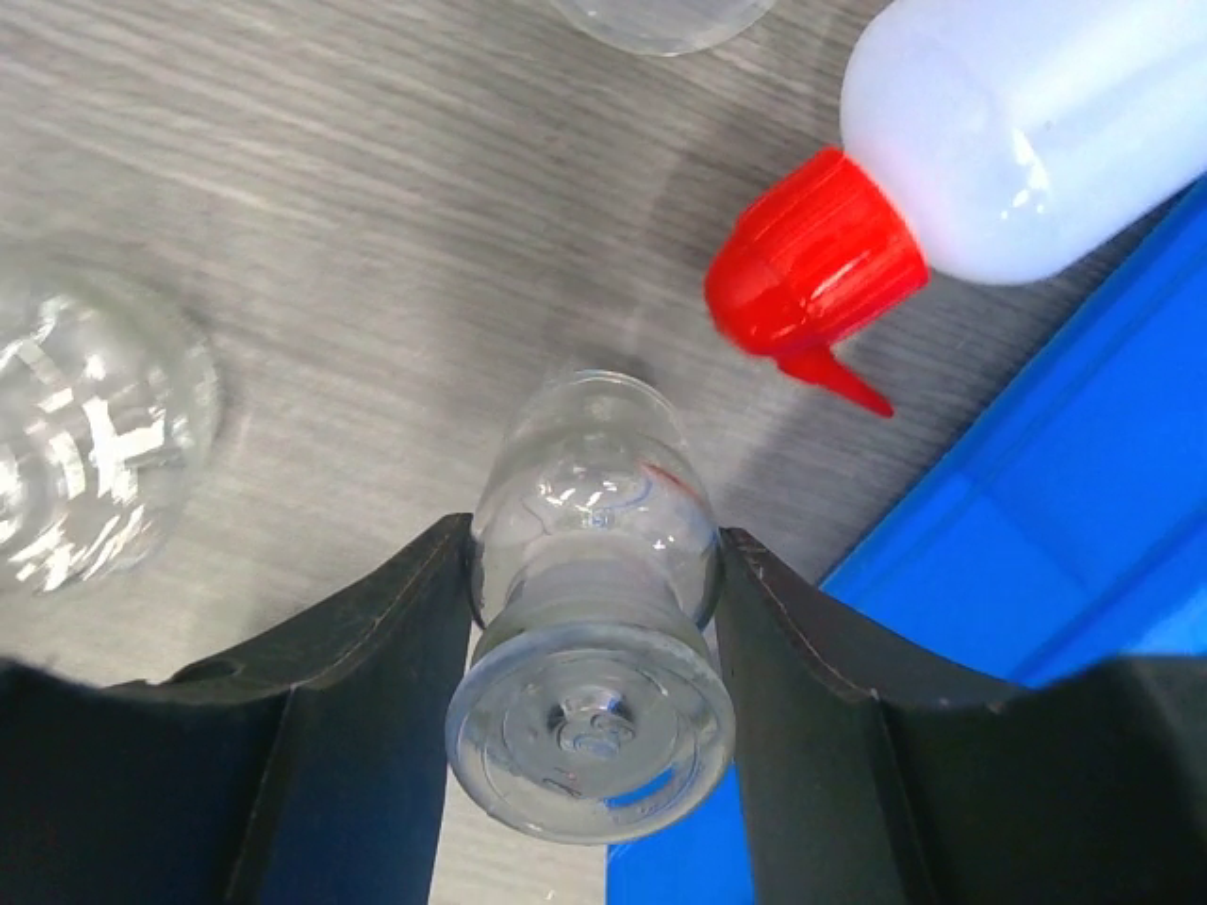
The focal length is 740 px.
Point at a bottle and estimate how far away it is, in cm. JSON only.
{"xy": [589, 730], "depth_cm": 9.8}
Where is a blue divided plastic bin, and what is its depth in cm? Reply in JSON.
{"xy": [1045, 555], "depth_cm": 13.4}
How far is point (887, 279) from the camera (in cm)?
13.7
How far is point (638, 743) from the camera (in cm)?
10.0
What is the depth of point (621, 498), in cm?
12.7
